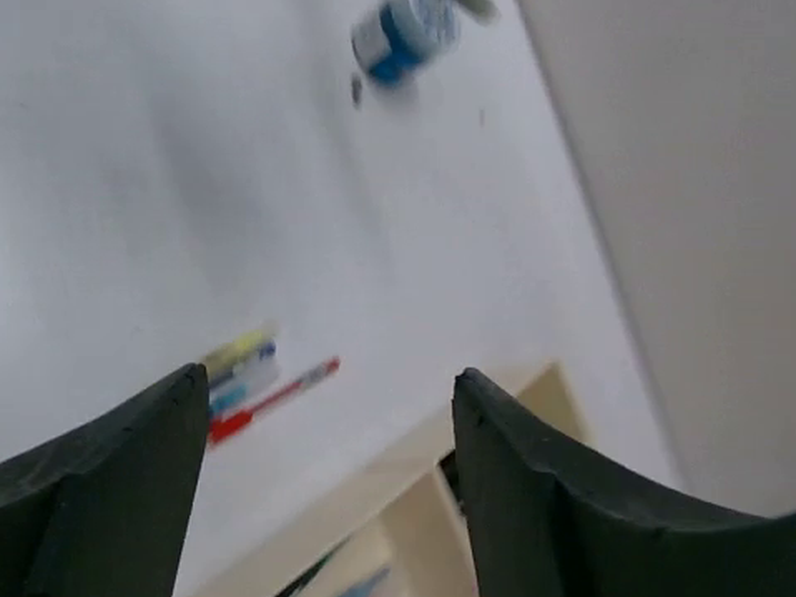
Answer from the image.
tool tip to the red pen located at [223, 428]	26.9 centimeters
